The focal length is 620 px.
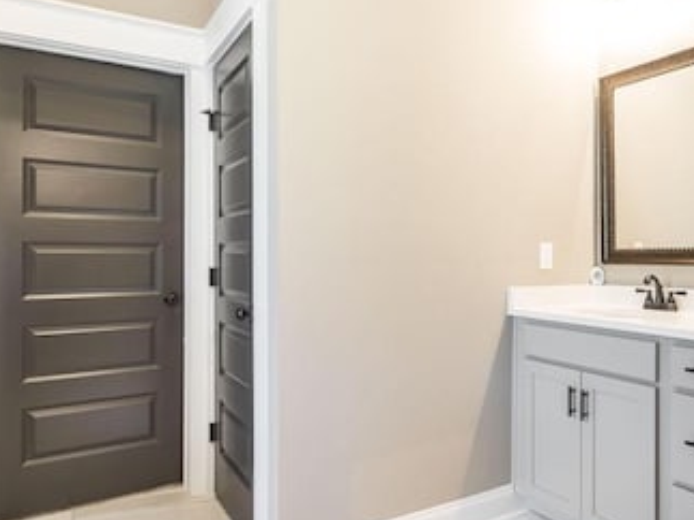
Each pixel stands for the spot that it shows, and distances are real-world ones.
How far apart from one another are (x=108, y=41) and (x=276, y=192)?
1.33 meters

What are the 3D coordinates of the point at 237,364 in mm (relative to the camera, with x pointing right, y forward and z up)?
(-432, 2662, -431)

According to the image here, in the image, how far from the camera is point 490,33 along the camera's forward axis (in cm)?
249

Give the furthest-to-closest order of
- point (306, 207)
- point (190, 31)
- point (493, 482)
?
point (190, 31) → point (493, 482) → point (306, 207)

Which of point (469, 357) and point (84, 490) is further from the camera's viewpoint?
point (84, 490)

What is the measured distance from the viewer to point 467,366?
2464 mm

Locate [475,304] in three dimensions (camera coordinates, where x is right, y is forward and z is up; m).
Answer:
(0.54, 2.47, -0.18)

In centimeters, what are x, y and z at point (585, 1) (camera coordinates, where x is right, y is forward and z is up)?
(113, 275, 122)

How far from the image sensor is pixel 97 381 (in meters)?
2.96

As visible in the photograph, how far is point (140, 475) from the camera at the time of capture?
307cm

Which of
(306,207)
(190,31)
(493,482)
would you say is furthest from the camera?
(190,31)

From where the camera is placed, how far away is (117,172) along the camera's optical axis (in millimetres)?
2962

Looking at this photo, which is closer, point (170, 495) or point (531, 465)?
point (531, 465)

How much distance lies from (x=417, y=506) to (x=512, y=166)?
1.42 m

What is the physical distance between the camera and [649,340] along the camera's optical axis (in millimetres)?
1943

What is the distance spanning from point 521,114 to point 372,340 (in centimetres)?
117

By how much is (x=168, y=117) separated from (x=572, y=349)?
2131 mm

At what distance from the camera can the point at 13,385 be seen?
2.81m

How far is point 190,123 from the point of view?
3070 millimetres

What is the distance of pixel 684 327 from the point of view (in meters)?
1.83

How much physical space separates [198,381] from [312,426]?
43.2 inches

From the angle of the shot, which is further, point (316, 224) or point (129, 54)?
point (129, 54)

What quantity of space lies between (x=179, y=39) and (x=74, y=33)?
0.43 metres
